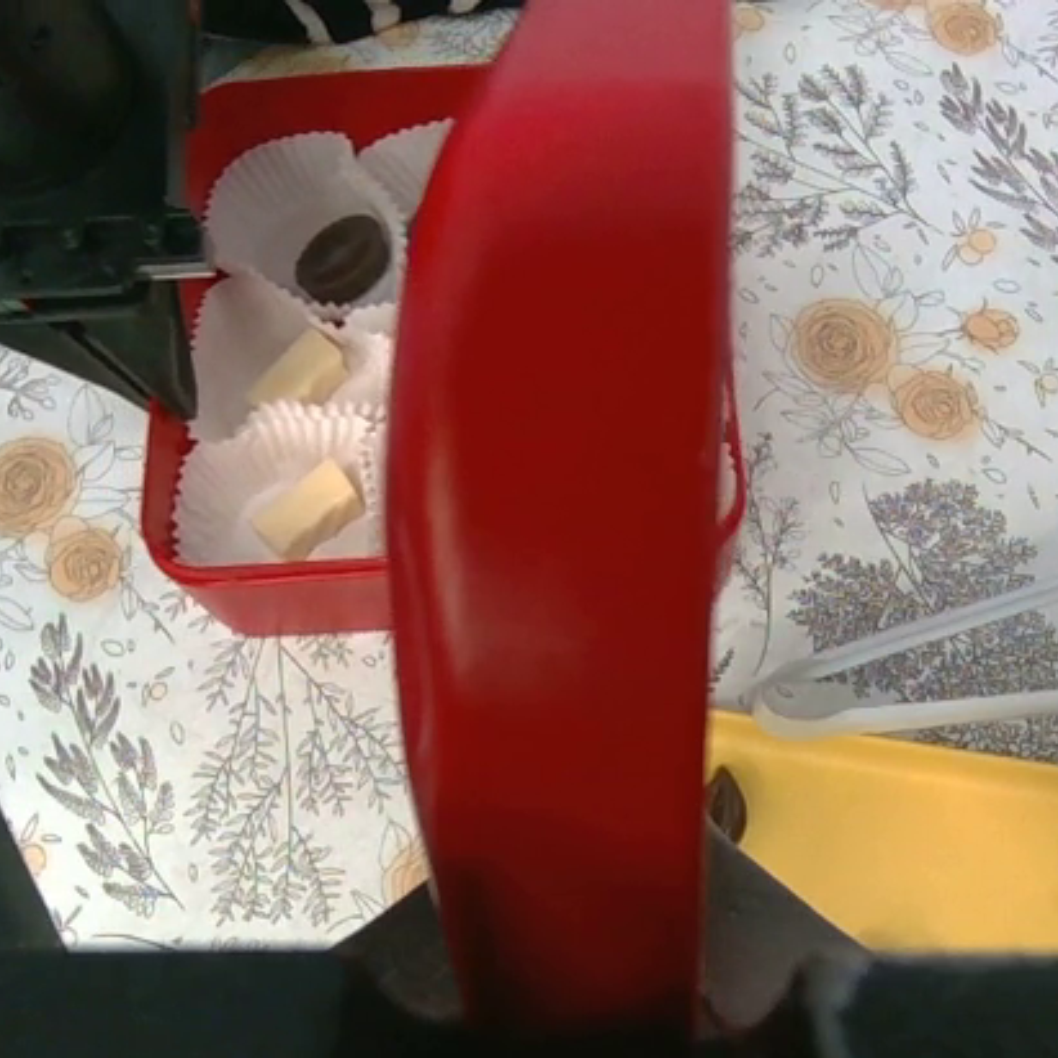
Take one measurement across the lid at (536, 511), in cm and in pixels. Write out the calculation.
Physical span ≈ 1.6 cm
Opposite edges: (387, 505), (714, 520)
Span in pixels = √((714 - 387)² + (520 - 505)²) = 327 px
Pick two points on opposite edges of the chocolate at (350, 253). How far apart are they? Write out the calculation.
Physical span ≈ 3.9 cm
Opposite edges: (308, 296), (383, 221)
Span in pixels = √((383 - 308)² + (296 - 221)²) = 106 px
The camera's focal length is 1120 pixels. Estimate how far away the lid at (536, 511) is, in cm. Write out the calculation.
Distance from the camera = focal length × physical span / span in pixels = 1120 × 1.6 / 327 = 5.5 cm
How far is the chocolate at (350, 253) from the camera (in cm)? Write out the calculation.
Distance from the camera = focal length × physical span / span in pixels = 1120 × 3.9 / 106 = 41.2 cm
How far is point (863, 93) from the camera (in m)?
0.45
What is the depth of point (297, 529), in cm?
37.0
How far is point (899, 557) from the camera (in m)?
0.39
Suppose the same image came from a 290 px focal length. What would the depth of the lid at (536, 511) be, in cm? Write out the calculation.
Distance from the camera = focal length × physical span / span in pixels = 290 × 1.6 / 327 = 1.4 cm
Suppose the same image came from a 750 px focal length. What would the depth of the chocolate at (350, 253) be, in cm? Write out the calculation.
Distance from the camera = focal length × physical span / span in pixels = 750 × 3.9 / 106 = 27.6 cm
